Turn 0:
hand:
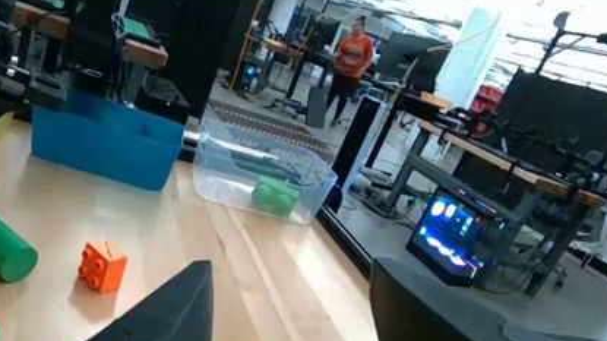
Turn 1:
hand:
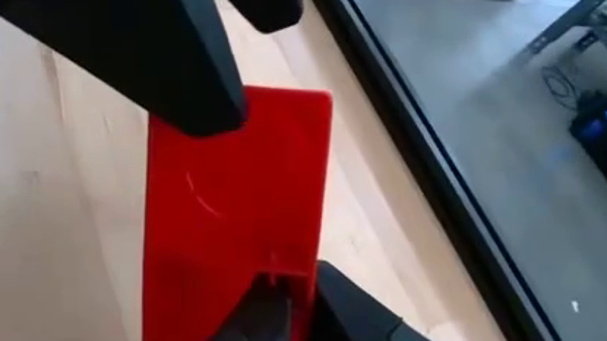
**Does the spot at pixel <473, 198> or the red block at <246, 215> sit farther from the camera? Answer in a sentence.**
The spot at pixel <473, 198> is farther.

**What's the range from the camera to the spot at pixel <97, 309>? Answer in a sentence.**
The spot at pixel <97, 309> sits about 16.6 centimeters away.

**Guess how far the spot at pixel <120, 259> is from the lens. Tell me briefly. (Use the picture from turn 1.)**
18.0 centimeters or so.

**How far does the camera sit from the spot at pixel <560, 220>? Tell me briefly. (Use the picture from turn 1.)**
Depth: 218.9 centimeters.

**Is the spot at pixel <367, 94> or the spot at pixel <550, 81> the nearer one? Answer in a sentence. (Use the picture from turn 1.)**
The spot at pixel <367, 94> is nearer the lens.

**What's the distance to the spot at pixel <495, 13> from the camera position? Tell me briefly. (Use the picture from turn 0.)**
Roughly 453.5 centimeters from the viewpoint.

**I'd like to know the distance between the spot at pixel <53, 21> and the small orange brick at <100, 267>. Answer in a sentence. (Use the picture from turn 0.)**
The distance is about 40.0 centimeters.

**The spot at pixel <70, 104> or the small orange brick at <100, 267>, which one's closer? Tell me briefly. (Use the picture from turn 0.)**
Closer: the small orange brick at <100, 267>

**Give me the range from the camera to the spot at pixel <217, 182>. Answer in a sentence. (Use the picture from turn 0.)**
I'd estimate 63.6 centimeters.

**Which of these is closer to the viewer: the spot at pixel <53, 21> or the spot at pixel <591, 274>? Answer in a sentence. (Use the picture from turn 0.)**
I'd say the spot at pixel <53, 21>.

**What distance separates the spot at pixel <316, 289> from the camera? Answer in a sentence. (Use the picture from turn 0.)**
I'd estimate 52.1 centimeters.

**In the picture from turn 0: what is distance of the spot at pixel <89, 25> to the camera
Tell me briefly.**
About 60.3 centimeters from the camera.

